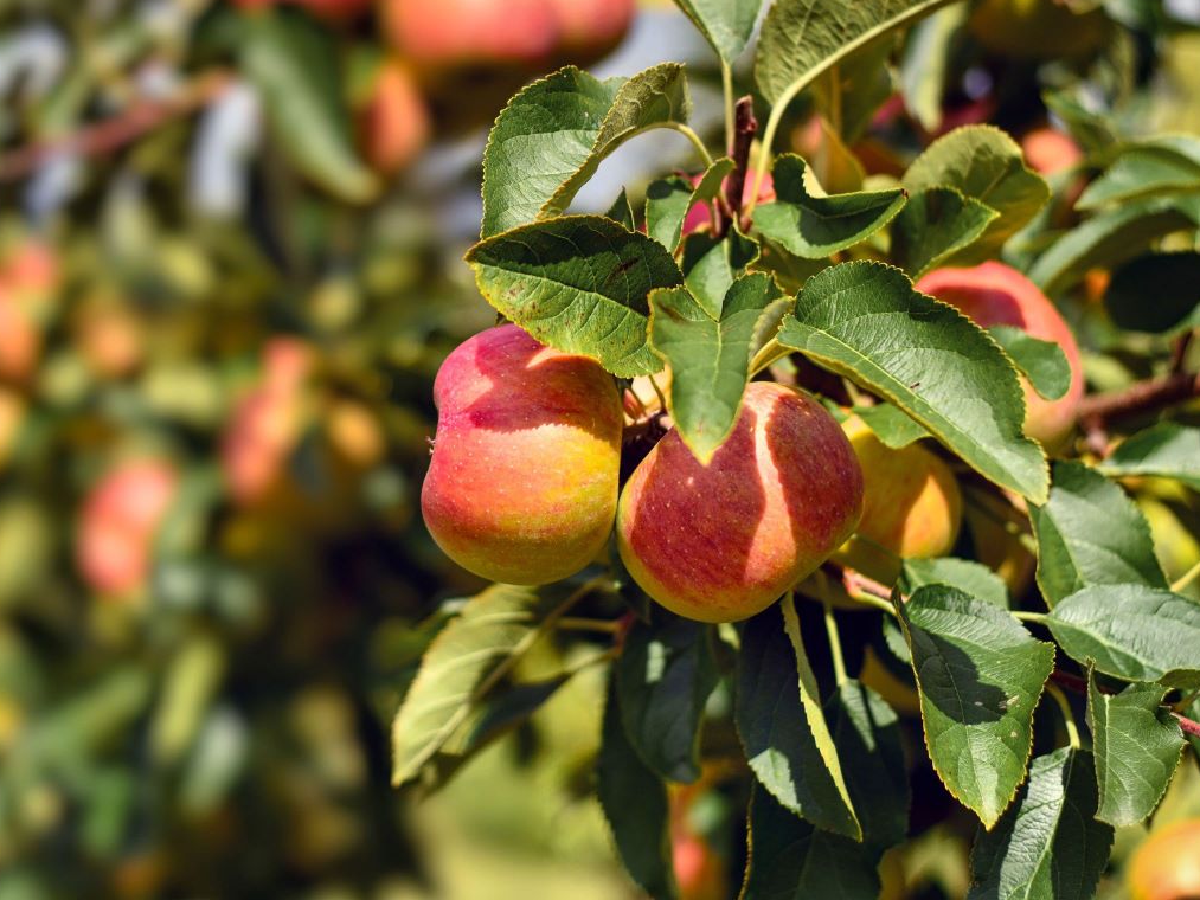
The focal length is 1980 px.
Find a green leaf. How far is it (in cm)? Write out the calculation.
Pixel: (921, 365)
Endpoints: (810, 280), (1046, 473)
Size in pixels = sqrt((1046 - 810)^2 + (473 - 280)^2) = 305 px
Real size: about 8.2 cm
Distance = focal length * real size / size in pixels = 1980 * 8.2 / 305 = 53.2 cm
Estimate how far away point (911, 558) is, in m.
0.623
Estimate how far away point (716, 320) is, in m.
0.555
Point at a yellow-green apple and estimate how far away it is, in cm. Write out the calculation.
Pixel: (521, 458)
Endpoints: (519, 328), (525, 584)
Size in pixels = sqrt((525 - 519)^2 + (584 - 328)^2) = 256 px
Real size: about 7.5 cm
Distance = focal length * real size / size in pixels = 1980 * 7.5 / 256 = 58.0 cm
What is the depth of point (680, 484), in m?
0.565
